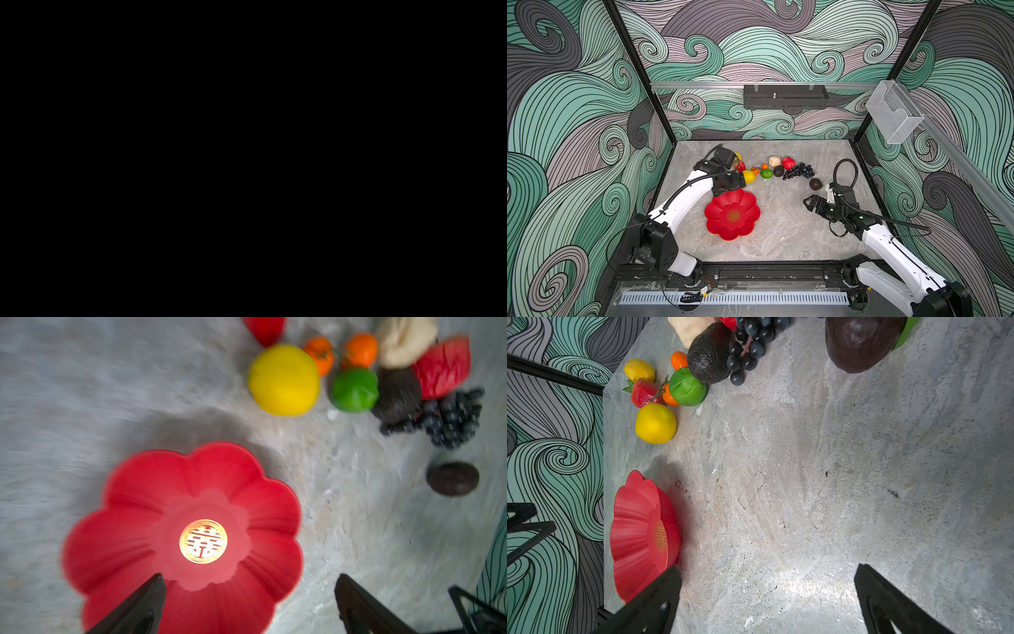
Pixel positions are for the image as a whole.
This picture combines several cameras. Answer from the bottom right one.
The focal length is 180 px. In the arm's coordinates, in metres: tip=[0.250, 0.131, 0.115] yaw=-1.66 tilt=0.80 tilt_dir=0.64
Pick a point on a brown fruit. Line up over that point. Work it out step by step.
Brown fruit: pixel (861, 341)
Where the gripper would land: (826, 534)
Error right in the picture ≈ 0.046 m
Error up in the picture ≈ 0.144 m
Picture right, in the arm's axes = (cos(yaw), sin(yaw)) = (cos(-1.66), sin(-1.66)) = (-0.089, -0.996)
Picture up, in the arm's axes = (-sin(yaw), cos(yaw)) = (0.996, -0.089)
Move = error right × picture right + error up × picture up = 0.046 × (-0.089, -0.996) + 0.144 × (0.996, -0.089) = (0.139, -0.059) m
Target = tip + move = (0.250, 0.131) + (0.139, -0.059) = (0.389, 0.072) m
Distance to move = √(0.139² + (-0.059)²) = 0.151 m
Lined up before moving (within 0.02 m)? 0.151 ≥ 0.02, so no
